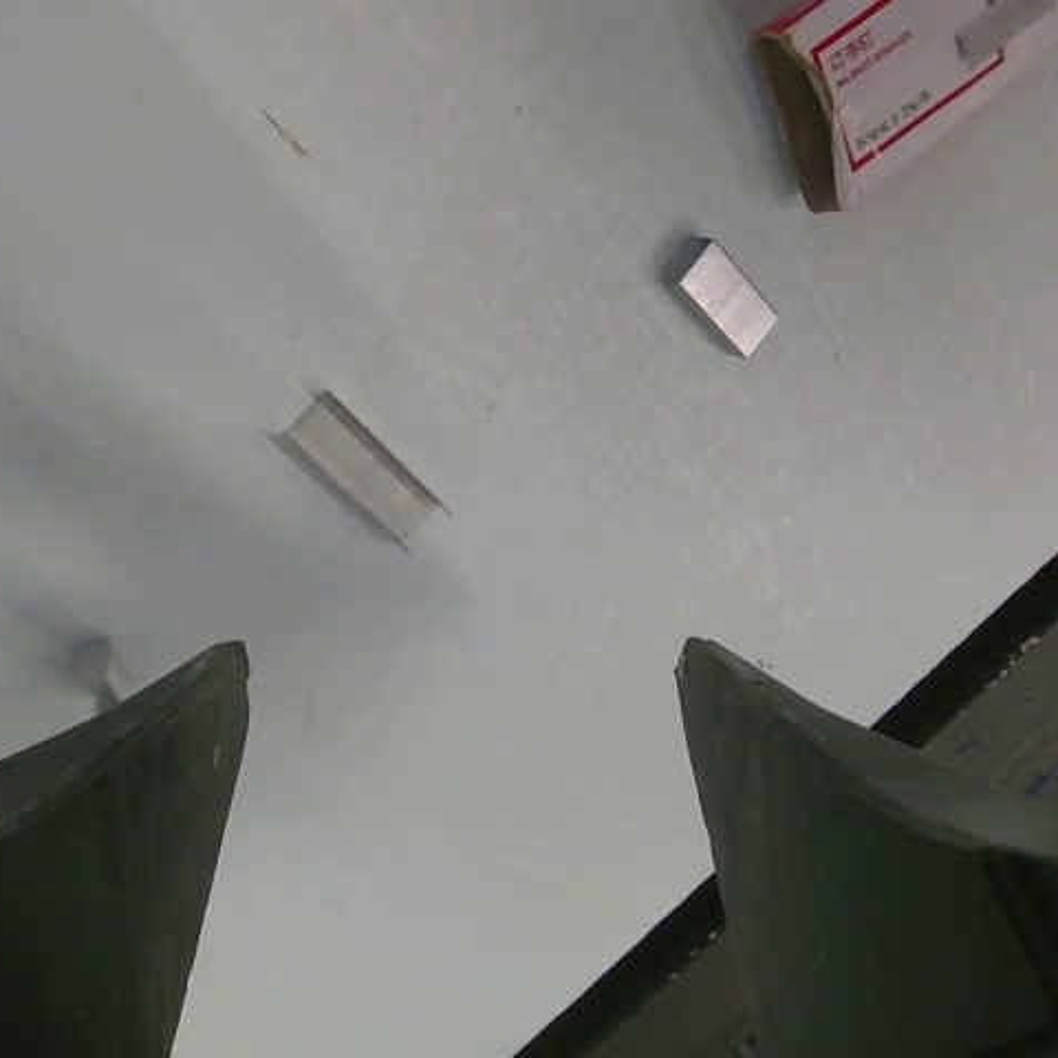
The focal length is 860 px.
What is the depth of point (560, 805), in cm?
22.5
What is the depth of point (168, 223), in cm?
14.2
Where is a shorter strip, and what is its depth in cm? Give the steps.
Location: (726, 296)
Endpoints: (700, 319), (746, 280)
Apparent size = sqrt((746 - 700)^2 + (319 - 280)^2) = 60 px
Physical size ≈ 1.3 cm
Depth = focal length * physical size / apparent size = 860 * 1.3 / 60 = 18.6 cm
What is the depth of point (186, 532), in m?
0.162
